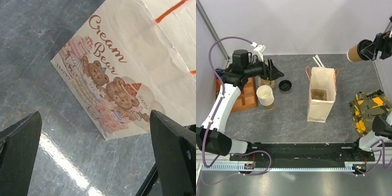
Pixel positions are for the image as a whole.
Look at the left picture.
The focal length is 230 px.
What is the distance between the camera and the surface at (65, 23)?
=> 52 centimeters
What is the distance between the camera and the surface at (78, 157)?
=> 46 centimeters
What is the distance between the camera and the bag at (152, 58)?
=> 29 centimeters
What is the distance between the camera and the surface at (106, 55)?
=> 34 centimeters
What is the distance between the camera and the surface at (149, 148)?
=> 56 centimeters
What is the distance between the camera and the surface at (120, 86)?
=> 36 centimeters
